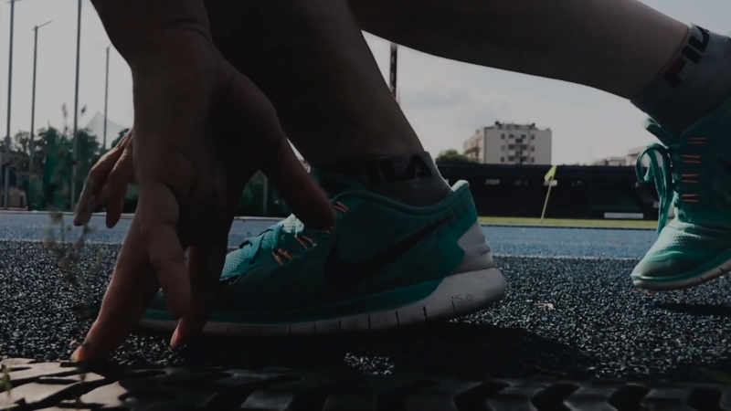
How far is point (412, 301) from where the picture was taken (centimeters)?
It's about 65.4 cm away.
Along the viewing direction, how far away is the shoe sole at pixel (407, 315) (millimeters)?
It's 652 mm away.
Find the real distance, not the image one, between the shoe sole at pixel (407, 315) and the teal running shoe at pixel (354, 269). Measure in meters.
It's about 0.051 m.
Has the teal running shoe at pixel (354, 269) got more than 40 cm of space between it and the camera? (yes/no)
Yes
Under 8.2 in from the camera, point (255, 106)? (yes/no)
No
